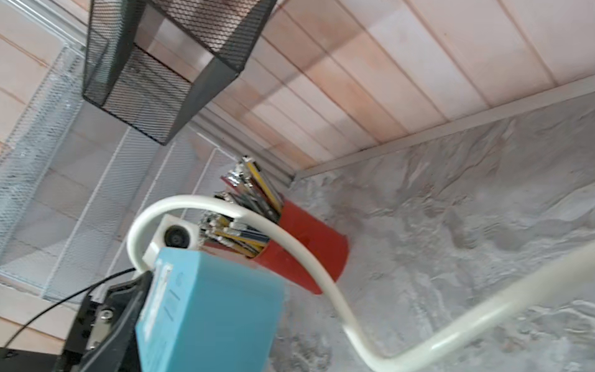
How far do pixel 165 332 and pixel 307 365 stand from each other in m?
0.433

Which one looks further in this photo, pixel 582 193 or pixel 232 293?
pixel 582 193

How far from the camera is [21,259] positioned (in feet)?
2.129

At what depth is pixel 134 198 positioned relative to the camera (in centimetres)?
73.2

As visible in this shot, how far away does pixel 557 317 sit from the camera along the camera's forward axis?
302 millimetres

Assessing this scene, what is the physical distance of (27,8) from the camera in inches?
28.78

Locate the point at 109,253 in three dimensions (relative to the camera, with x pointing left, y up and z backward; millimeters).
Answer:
(313, -109, -700)

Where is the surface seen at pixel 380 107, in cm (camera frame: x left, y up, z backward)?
(-11.8, 10.1, -61.4)

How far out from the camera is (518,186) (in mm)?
396

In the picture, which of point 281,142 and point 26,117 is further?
point 281,142

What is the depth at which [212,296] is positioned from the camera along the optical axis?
5.05 inches

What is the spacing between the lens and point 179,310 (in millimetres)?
132

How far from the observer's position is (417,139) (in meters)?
0.588

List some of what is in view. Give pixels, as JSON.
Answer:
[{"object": "white cord", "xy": [577, 267]}]

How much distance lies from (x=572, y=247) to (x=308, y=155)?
0.552 m

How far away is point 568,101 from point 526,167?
0.223 feet

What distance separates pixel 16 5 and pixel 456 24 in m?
0.678

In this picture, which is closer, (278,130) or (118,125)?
(118,125)
